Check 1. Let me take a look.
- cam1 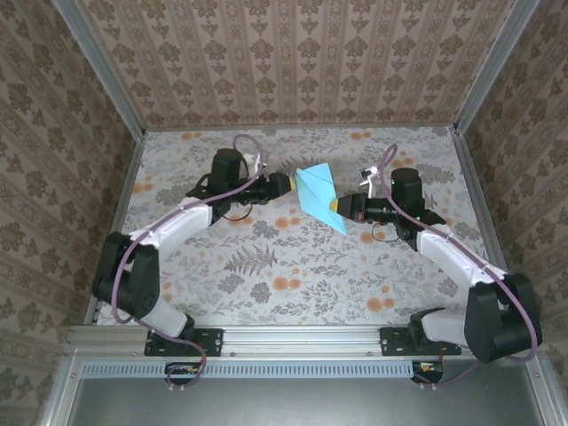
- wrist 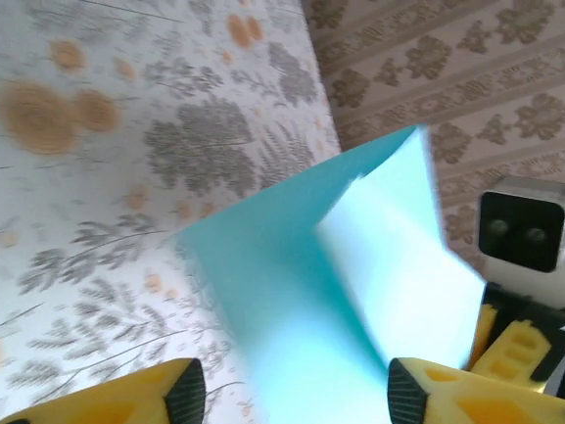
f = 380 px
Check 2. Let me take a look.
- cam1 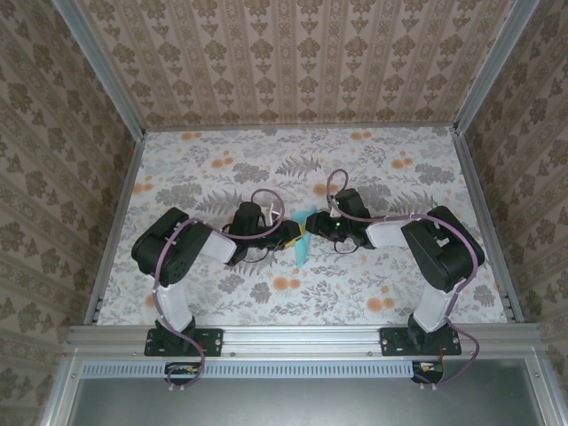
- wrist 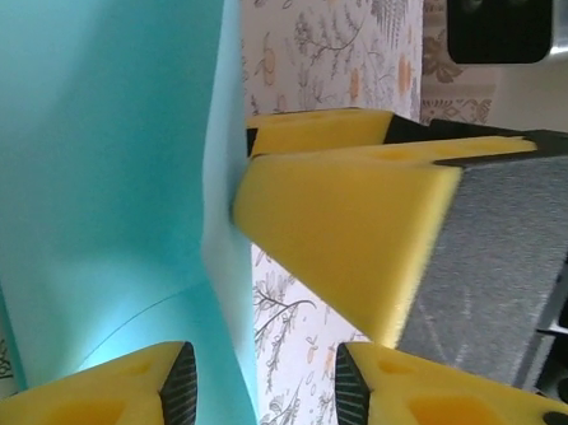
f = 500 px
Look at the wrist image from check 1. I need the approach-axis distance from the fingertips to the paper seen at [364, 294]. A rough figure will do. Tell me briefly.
Roughly 3 cm.
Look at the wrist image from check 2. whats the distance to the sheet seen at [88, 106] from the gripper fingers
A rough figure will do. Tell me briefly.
Estimated at 6 cm.
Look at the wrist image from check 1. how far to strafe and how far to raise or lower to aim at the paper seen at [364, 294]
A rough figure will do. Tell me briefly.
Jog 2 cm right and 1 cm up.
